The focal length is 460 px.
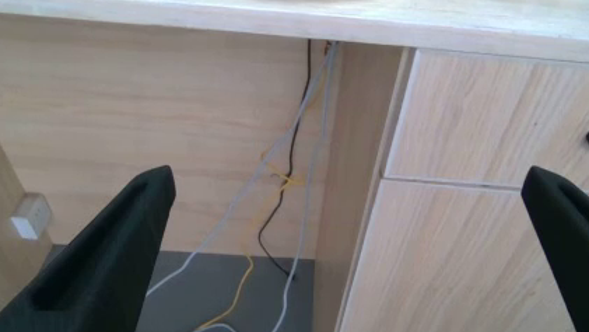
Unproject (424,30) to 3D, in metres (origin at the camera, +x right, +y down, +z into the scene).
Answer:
(0.090, -0.092, 0.323)

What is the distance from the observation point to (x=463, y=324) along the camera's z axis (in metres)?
0.591

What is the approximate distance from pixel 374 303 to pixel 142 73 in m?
0.638

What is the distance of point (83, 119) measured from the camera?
3.356 feet

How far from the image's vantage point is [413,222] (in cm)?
45.7

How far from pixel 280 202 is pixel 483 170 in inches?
30.58

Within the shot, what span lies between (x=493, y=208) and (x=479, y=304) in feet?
0.594

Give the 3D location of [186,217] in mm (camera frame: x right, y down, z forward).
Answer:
(-273, 136, 1215)

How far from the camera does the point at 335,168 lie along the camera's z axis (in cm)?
83.0

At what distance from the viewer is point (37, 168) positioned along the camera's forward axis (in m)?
1.130

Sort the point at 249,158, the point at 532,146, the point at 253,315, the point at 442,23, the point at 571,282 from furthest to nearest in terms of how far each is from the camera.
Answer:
the point at 253,315, the point at 249,158, the point at 532,146, the point at 442,23, the point at 571,282

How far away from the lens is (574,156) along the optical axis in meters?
0.388

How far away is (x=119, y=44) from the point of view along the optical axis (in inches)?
35.32

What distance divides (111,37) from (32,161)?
41.7 centimetres

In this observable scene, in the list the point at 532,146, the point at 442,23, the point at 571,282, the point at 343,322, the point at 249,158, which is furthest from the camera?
the point at 249,158

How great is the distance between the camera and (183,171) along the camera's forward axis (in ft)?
3.618

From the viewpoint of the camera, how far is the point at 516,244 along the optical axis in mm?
472

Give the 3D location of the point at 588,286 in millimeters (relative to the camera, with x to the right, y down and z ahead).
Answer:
(65, 26, 98)

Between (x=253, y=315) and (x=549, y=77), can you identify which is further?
(x=253, y=315)

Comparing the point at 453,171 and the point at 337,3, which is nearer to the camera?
the point at 337,3

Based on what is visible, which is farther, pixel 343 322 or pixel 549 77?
pixel 343 322

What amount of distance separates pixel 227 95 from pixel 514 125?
2.190 ft

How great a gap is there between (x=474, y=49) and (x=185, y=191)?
3.012 ft
